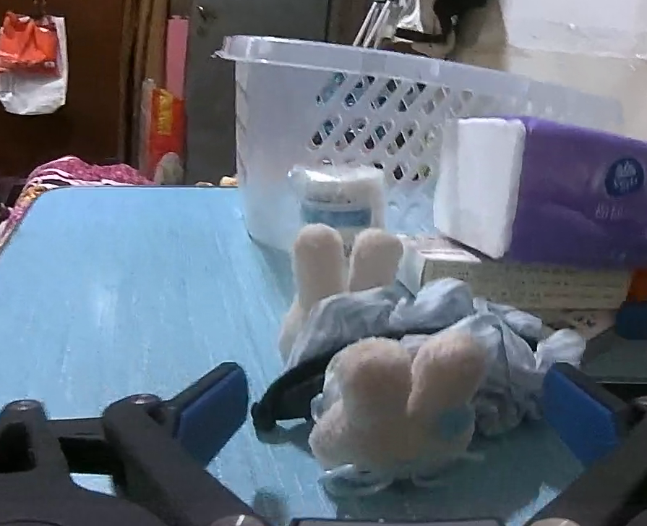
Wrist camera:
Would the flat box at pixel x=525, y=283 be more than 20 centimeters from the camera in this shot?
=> yep
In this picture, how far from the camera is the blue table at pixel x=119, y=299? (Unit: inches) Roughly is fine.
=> approx. 10 inches
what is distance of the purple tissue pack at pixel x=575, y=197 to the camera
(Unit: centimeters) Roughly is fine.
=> approx. 22 centimeters
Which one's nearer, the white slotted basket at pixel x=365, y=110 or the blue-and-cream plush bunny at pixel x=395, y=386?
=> the blue-and-cream plush bunny
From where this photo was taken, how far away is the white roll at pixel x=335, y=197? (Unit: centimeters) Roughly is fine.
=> approx. 24 centimeters
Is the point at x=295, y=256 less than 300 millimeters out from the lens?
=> yep
